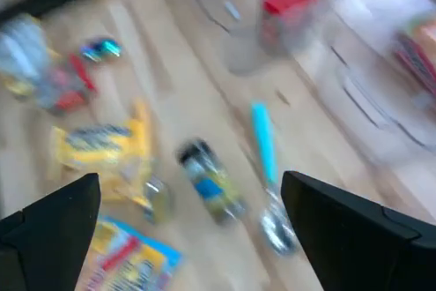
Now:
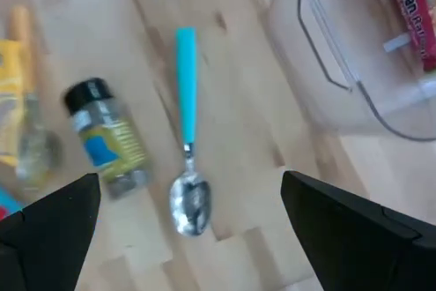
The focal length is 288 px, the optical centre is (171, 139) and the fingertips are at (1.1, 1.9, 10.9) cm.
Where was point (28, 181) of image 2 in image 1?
[152, 216]
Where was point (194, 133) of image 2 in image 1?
[274, 175]
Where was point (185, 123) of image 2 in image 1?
[266, 167]
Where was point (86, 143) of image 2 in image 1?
[198, 184]
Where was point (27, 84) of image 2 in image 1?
[149, 149]
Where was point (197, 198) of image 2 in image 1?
[285, 225]
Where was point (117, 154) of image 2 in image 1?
[222, 190]
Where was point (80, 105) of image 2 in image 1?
[192, 157]
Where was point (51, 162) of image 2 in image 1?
[167, 205]
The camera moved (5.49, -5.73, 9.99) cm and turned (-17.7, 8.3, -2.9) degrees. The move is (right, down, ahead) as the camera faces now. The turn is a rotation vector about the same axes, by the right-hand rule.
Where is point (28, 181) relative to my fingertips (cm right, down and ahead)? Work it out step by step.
Match in image 1: (152, 216)
Lens distortion: small
Corrected for the turn = (152, 216) rotated by (17.7, -8.3, 2.9) degrees = (109, 124)
Parallax in x = 109 - 28 = 81 px
Pixels from centre = 109 - 171 = -62 px
Depth = (focal length · move right - pixels from centre · move ahead) / parallax = (288 · 5.49 - (-62) · 9.99) / 81 = (1581.12 - (-619.38)) / 81 = 2200.5 / 81 = 27.2 cm
Right of the camera = (x - centre x) · depth / focal length = (28 - 171) · 27.2 / 288 = -13.5 cm
Down from the camera = (y - centre y) · depth / focal length = (181 - 139) · 27.2 / 288 = 4.0 cm
Offset = (right, down, depth) - fingertips = (-13.5, 4.0, 27.2) - (1.1, 1.9, 10.9) = (-14.6, 2.1, 16.3) cm
Between the fingers? no
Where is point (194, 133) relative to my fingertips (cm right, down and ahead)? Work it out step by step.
Match in image 1: (274, 175)
Lens distortion: small
Corrected for the turn = (274, 175) rotated by (17.7, -8.3, 2.9) degrees = (230, 89)
Parallax in y = 89 - 133 = -44 px
Pixels from centre = 89 - 139 = -50 px
Depth = (focal length · move down - pixels from centre · move ahead) / parallax = (288 · (-5.73) - (-50) · 9.99) / (-44) = (-1650.24 - (-499.5)) / (-44) = -1150.74 / (-44) = 26.2 cm
Right of the camera = (x - centre x) · depth / focal length = (194 - 171) · 26.2 / 288 = 2.1 cm
Down from the camera = (y - centre y) · depth / focal length = (133 - 139) · 26.2 / 288 = -0.5 cm
Offset = (right, down, depth) - fingertips = (2.1, -0.5, 26.2) - (1.1, 1.9, 10.9) = (1.0, -2.4, 15.3) cm
Between the fingers? no
